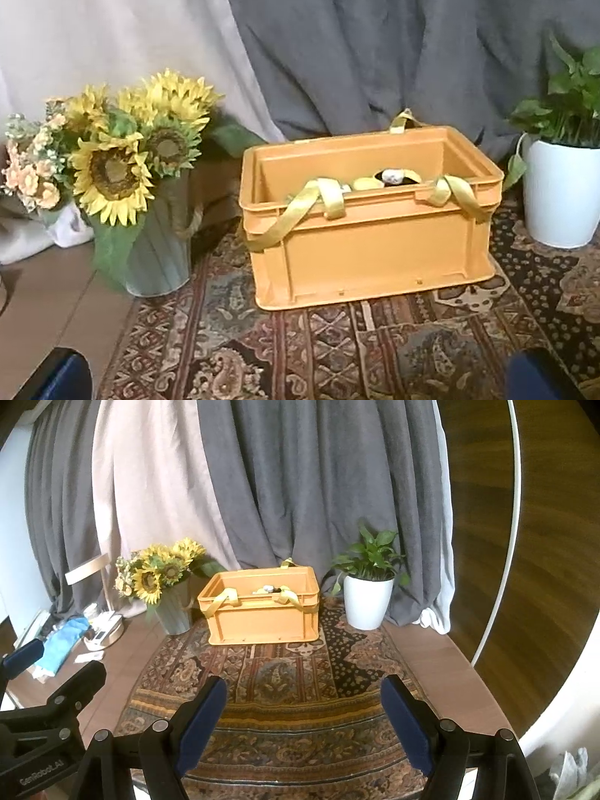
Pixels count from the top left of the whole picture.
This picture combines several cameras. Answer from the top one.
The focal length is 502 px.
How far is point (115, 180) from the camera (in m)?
0.507
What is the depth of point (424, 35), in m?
0.630
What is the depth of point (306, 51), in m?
0.664
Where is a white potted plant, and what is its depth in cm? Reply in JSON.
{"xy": [571, 175], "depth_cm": 57.7}
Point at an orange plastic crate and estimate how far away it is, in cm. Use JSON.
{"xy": [369, 236], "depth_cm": 55.7}
